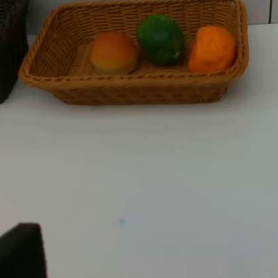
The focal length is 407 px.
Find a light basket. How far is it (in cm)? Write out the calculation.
Pixel: (139, 87)
Opposite edges: (24, 58), (248, 47)
Size in pixels = √((248 − 24)² + (58 − 47)²) = 224 px
Real size ≈ 30.3 cm
Distance from the camera = focal length × real size / size in pixels = 407 × 30.3 / 224 = 55.1 cm
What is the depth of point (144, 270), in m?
0.415
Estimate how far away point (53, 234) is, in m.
0.451
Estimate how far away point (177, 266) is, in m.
0.416
